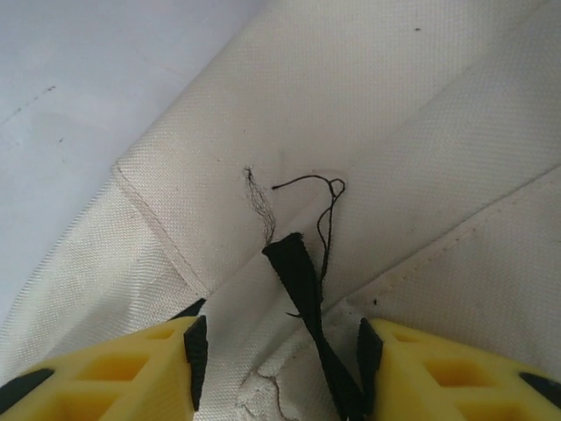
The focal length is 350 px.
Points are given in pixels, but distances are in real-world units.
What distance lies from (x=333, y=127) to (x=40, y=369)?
0.089 metres

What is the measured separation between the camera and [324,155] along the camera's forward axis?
10.3 centimetres

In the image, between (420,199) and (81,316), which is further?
(81,316)

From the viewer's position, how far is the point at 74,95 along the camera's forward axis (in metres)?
0.147

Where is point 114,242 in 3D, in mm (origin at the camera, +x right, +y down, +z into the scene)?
(-57, 11, 119)

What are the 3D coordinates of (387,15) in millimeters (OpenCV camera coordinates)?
(29, -53, 92)

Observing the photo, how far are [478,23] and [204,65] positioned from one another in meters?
0.099

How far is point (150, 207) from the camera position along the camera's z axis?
0.360 feet

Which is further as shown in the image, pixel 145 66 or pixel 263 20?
pixel 145 66

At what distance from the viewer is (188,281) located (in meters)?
0.111

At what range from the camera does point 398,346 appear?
7.3cm

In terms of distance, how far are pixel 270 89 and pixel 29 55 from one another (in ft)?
0.385

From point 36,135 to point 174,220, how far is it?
0.302 ft

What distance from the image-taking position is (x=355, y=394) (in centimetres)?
8.7

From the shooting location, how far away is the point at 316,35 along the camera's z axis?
0.321 feet

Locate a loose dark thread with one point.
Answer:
(335, 195)

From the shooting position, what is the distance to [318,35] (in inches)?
3.85
